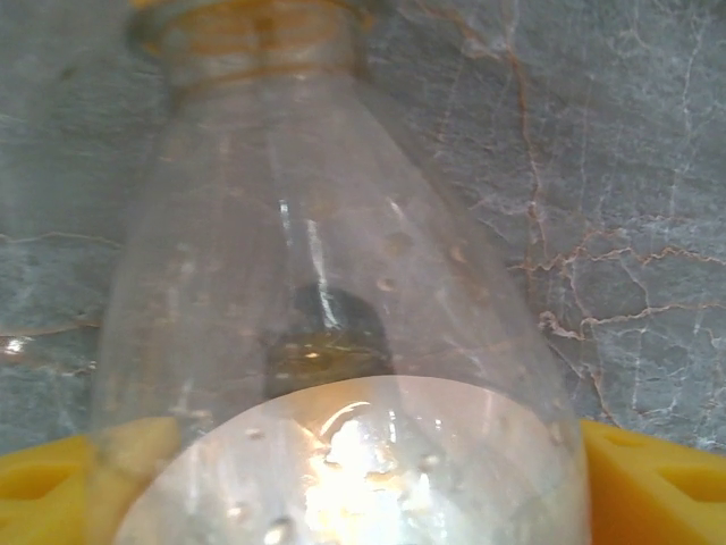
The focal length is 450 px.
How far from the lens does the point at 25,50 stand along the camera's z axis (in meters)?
0.083

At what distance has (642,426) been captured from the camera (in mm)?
124

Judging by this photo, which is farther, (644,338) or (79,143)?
(644,338)

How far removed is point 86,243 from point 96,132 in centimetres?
2.2

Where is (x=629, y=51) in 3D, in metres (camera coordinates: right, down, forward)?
(0.063, -0.051, 0.102)

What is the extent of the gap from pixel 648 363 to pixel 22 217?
0.154 meters

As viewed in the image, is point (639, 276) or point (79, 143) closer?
point (79, 143)

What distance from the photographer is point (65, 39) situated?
0.274ft

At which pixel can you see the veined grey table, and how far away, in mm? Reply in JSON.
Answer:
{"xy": [635, 170], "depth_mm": 108}

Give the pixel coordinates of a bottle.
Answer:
(329, 284)

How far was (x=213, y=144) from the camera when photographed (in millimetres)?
89

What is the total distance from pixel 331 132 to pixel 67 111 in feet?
0.169

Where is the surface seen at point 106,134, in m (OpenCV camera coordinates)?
(-0.050, -0.028, 0.088)

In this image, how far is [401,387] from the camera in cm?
6.2

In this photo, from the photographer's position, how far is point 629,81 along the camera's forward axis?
0.339ft

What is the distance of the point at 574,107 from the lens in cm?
10.2

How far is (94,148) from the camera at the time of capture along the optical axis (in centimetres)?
8.8

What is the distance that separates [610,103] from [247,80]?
3.26 inches

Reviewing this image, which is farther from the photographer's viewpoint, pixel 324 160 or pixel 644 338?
pixel 644 338
